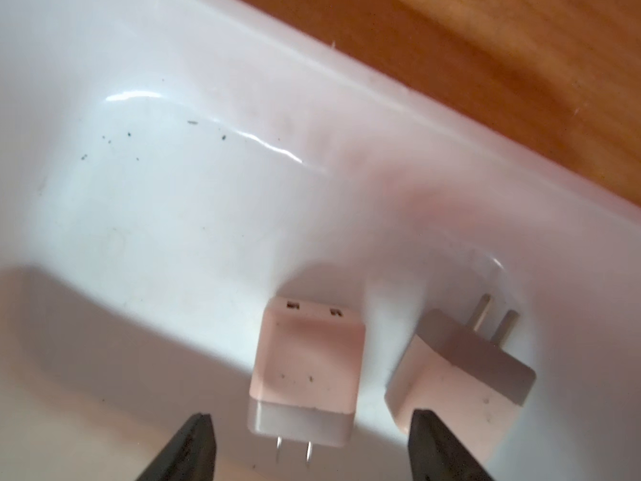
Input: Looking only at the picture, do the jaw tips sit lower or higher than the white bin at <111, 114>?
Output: lower
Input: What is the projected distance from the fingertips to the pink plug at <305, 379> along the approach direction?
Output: approximately 2.4 cm
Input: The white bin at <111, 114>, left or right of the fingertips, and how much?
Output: left 8.7 cm
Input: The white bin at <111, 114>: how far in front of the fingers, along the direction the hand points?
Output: approximately 8.3 cm
